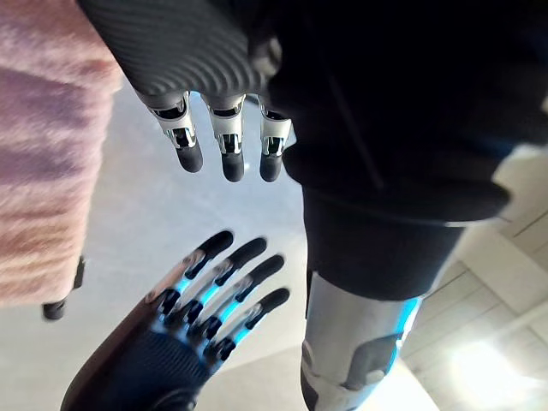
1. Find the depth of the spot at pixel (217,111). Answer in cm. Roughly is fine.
13
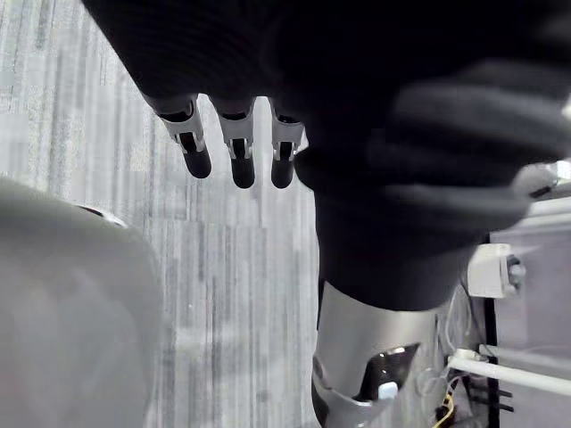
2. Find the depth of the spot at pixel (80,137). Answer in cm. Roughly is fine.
48
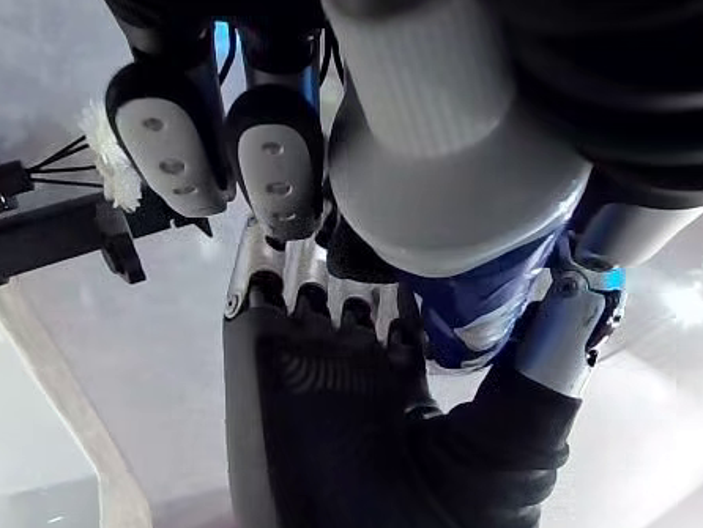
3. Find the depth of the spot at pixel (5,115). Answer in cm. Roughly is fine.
40
